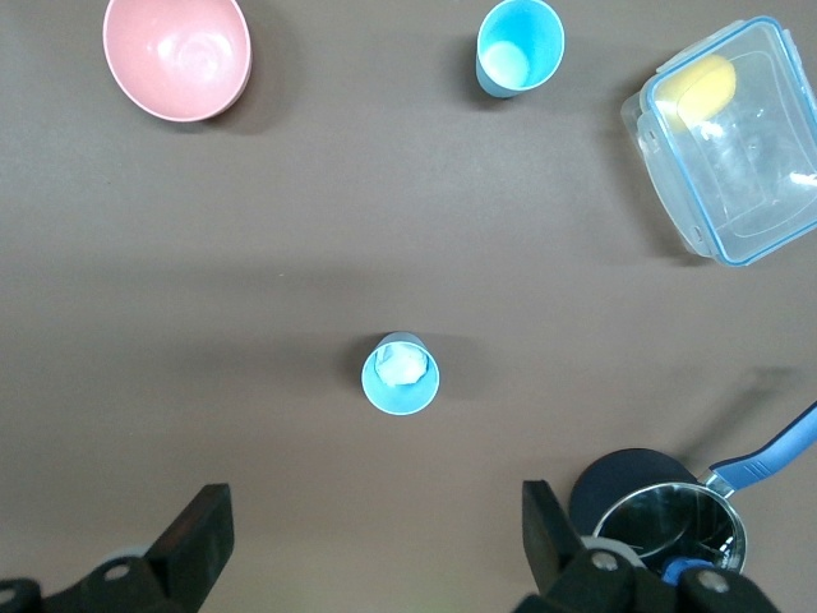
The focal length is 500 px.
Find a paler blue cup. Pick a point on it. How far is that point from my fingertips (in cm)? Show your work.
Where the fingertips would meet: at (379, 488), depth: about 16.4 cm
Paler blue cup: at (520, 38), depth: about 48.4 cm
Forward = object depth - fingertip depth = 48.4 - 16.4 = 32.0 cm
Right of the fingertips: about 11.8 cm
Down from the fingertips: about -32.6 cm
Straight-line distance = sqrt(forward^2 + right^2 + down^2) = sqrt(32.0^2 + 11.8^2 + (-32.6)^2) = 47.2 cm
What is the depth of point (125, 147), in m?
0.517
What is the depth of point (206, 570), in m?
0.130
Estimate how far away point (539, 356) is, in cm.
56.2
